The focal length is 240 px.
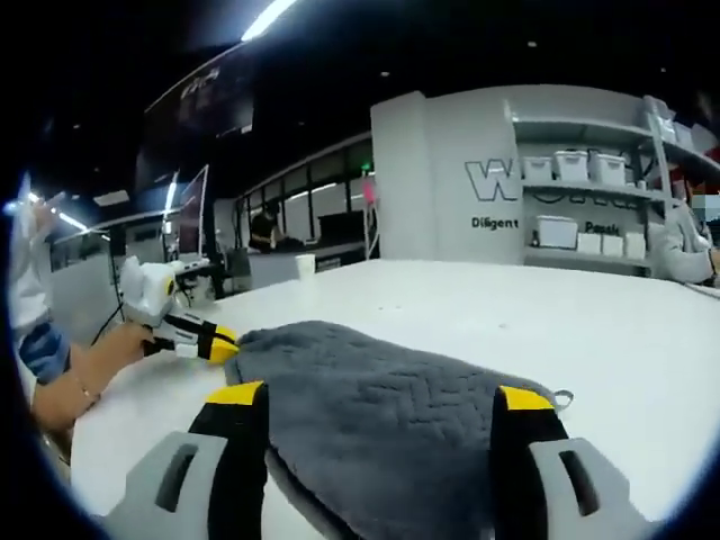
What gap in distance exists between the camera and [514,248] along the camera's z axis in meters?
2.120

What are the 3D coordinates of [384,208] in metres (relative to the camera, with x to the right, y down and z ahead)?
(0.156, -0.826, 2.711)

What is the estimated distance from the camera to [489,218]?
2225mm

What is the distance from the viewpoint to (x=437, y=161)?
2.375 meters

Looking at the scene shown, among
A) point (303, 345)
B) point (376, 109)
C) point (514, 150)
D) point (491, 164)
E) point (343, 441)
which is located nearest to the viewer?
point (343, 441)

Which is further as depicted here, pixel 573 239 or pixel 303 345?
pixel 573 239

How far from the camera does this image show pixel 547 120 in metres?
1.191

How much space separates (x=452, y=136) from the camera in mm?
2199

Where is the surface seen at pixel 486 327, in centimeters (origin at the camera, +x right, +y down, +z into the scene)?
(18.2, 7.7, 33.9)

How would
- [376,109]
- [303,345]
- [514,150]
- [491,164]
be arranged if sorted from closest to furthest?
[303,345], [514,150], [491,164], [376,109]

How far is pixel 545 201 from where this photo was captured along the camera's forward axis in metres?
1.823

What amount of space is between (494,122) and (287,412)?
287.3cm

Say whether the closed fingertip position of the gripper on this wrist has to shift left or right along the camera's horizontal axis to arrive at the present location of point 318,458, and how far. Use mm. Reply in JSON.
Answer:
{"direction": "left", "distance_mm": 47}

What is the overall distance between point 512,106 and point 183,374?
121.22 inches

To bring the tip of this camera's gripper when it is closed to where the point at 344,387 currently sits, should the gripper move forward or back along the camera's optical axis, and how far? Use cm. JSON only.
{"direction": "forward", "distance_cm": 6.2}

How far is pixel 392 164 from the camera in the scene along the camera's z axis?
2.546 metres

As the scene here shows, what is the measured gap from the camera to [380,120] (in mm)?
2478

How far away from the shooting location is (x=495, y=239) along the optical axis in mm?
2234

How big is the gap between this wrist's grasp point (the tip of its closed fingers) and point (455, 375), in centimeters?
9.5

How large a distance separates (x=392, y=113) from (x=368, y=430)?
10.141 feet

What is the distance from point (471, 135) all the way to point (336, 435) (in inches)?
110.41

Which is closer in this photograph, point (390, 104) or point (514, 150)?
point (514, 150)

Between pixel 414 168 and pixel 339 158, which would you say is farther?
pixel 339 158

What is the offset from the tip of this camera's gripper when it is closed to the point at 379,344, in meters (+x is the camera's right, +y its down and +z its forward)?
(-0.001, 0.021, 0.144)

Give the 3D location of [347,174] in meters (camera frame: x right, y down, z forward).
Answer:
(-0.370, -1.623, 3.457)

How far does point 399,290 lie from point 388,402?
429 millimetres

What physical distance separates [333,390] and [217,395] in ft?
0.395
